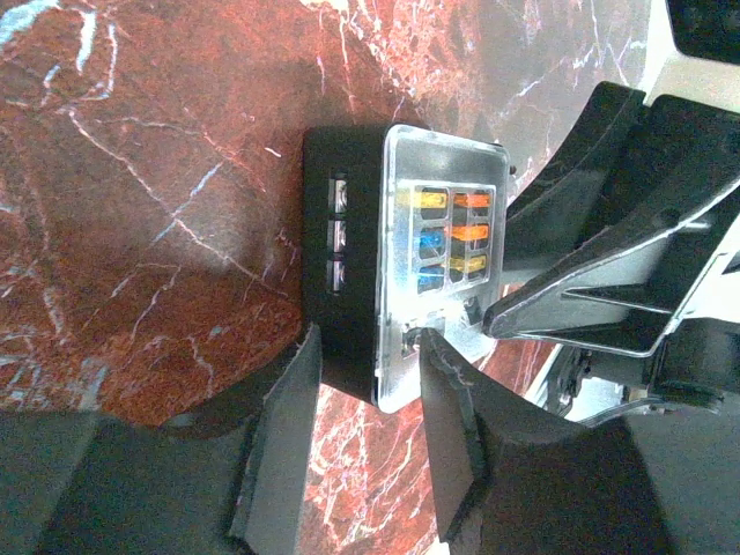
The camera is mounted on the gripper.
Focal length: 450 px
1. Estimate depth: the spot at <413, 364>. Answer in mm.
150 mm.
2. Estimate depth: the spot at <393, 405>. Answer in mm.
144 mm.
3. Estimate depth: the spot at <708, 360>. Answer in mm.
377 mm.
4. Estimate depth: the spot at <44, 367>. Answer in mm.
97 mm.
5. Estimate depth: the spot at <378, 67>. Answer in mm.
165 mm.
6. Estimate depth: the spot at <339, 424>. Answer in mm.
181 mm.
7. Tell me the distance from the camera to the spot at <604, 120>. Answer in mm.
202 mm.
8. What is the distance between the spot at <604, 120> and the spot at <413, 364>, measured point to point? Answer in mm.
145 mm.
